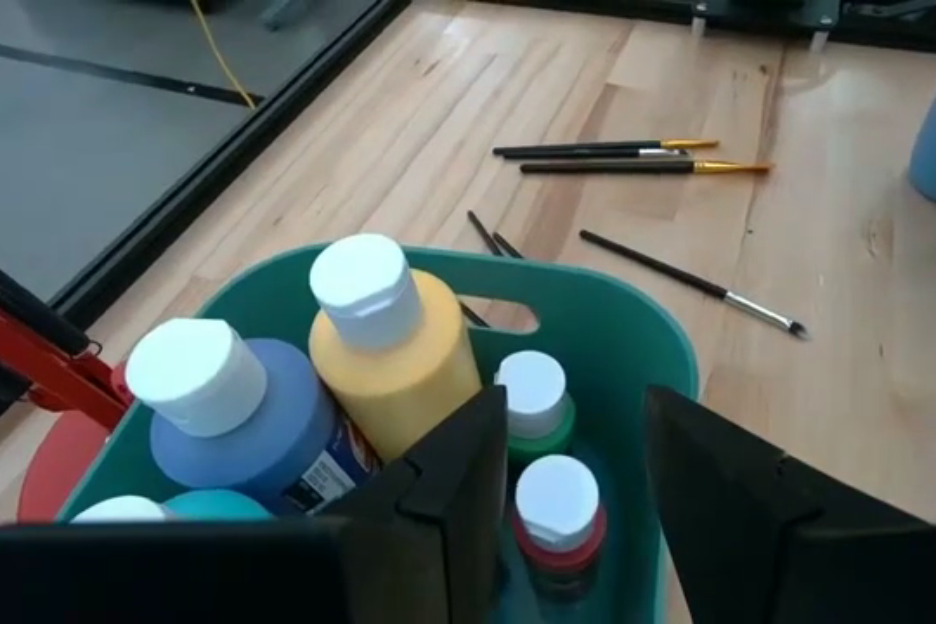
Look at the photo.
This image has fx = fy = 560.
> Held up as a printed transparency and seen from its reverse side, which side of the tall yellow bottle @ [392, 357] would the white cap @ [196, 373] be on, right or left? Format: JSON
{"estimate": "right"}
> Which side of the white cap @ [196, 373], left or right in the camera view, faces away from the tall yellow bottle @ [392, 357]? Format: JSON
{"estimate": "left"}
> If a spotlight crossed the photo starting at the right edge, would it light the large purple-blue bottle @ [253, 435] before or after lighting the centre? Format: JSON
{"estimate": "after"}
